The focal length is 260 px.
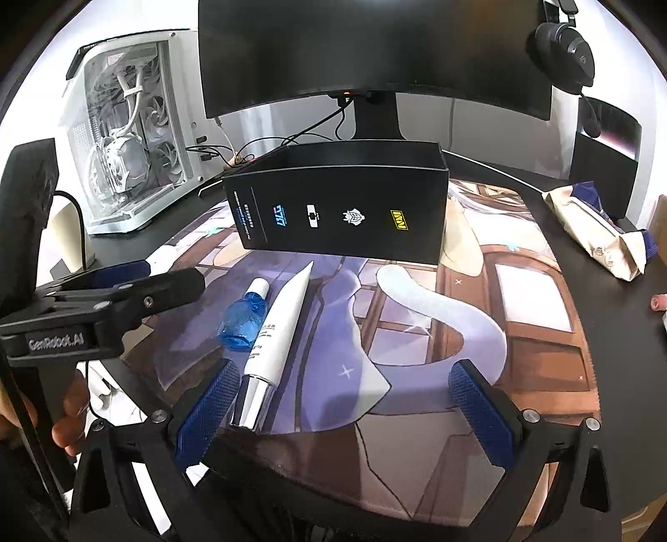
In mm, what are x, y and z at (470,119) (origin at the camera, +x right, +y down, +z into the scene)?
(260, -352, 394)

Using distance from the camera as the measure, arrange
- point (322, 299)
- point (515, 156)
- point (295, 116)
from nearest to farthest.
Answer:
point (322, 299)
point (515, 156)
point (295, 116)

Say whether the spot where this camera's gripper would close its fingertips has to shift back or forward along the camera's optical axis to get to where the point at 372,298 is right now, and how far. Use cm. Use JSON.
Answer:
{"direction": "forward", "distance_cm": 3.4}

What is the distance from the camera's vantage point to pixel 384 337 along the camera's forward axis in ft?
0.46

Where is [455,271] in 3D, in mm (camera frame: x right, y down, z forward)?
(81, -14, 175)

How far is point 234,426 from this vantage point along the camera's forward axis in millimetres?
96

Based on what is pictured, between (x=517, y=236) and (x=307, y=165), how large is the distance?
241mm

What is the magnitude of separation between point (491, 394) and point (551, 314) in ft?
0.35

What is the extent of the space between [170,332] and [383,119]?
50.6cm

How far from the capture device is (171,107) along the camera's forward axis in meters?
0.33

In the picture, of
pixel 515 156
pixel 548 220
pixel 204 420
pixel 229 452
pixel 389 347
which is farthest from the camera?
pixel 515 156

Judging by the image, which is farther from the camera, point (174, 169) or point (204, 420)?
point (174, 169)

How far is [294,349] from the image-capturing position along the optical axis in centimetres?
13.9

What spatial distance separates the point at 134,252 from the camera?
283 millimetres

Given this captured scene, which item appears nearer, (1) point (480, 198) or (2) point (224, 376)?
(2) point (224, 376)

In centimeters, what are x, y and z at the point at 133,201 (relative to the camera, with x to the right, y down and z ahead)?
(-47.5, -19.8, 40.1)

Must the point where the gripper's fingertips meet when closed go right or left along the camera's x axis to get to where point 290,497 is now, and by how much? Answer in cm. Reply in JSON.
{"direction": "left", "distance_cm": 2.4}

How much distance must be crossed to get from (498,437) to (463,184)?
34.3 centimetres

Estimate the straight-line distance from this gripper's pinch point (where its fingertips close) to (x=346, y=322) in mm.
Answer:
27

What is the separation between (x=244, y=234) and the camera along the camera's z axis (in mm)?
214

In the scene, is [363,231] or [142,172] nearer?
[363,231]

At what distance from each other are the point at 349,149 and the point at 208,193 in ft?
1.05

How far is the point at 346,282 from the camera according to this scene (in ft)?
0.58

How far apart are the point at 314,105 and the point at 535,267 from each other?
1.923 feet

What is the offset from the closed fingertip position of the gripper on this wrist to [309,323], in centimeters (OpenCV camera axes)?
(-2.3, -1.6, 2.3)

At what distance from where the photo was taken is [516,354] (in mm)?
117

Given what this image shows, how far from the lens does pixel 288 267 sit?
197 mm
